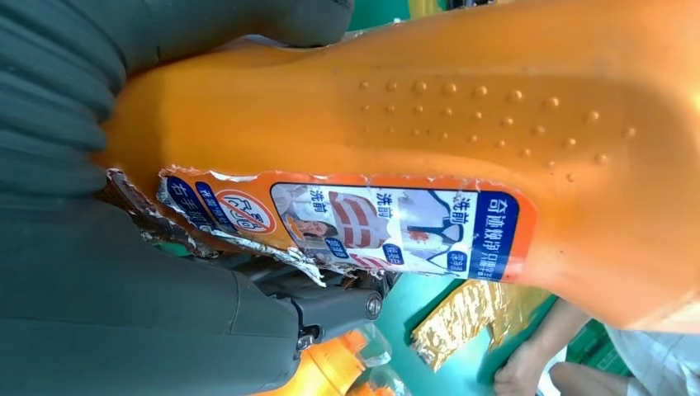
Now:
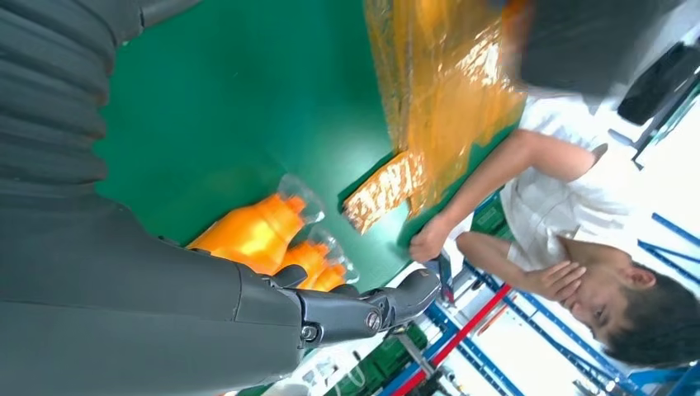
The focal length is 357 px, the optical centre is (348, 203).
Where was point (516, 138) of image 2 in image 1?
hidden
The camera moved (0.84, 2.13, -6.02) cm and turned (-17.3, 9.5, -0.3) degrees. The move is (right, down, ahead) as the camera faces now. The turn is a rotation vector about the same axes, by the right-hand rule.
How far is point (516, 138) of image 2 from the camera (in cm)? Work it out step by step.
Same point in image 1: hidden, so can't triangulate
Estimated depth ≈ 73.7 cm
